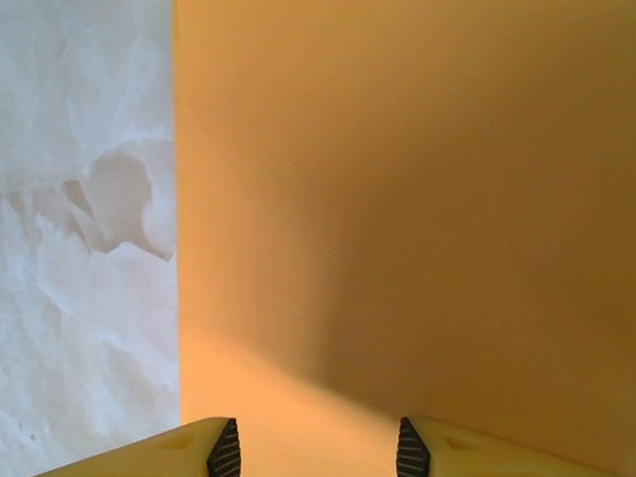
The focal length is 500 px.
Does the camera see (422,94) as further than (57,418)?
No

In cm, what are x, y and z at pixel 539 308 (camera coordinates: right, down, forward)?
(3.3, 1.1, 7.4)

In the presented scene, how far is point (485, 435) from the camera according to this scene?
79mm

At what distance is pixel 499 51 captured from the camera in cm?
7.0

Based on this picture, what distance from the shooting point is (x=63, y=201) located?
14.5 cm

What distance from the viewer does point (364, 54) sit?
0.268 ft

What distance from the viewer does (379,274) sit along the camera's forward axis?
8.9 centimetres

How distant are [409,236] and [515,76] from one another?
2.9 cm

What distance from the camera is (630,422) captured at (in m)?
0.070

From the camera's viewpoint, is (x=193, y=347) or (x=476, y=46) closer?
(x=476, y=46)

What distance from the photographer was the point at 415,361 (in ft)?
0.291

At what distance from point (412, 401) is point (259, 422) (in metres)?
0.043

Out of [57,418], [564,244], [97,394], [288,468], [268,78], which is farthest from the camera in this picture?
[57,418]

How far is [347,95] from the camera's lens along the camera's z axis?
0.278 feet

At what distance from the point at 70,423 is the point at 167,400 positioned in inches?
2.60

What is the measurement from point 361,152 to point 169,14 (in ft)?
0.175

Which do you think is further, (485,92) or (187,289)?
(187,289)

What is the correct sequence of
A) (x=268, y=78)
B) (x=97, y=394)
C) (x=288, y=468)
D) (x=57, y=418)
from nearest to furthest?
(x=268, y=78) < (x=288, y=468) < (x=97, y=394) < (x=57, y=418)

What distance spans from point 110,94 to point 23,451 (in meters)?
0.173

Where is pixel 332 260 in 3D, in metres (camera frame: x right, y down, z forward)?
(0.003, 0.004, 0.094)

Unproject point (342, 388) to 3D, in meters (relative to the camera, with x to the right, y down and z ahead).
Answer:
(0.005, 0.030, 0.100)

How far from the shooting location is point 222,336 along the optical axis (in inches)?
4.62

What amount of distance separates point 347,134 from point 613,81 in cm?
4.0
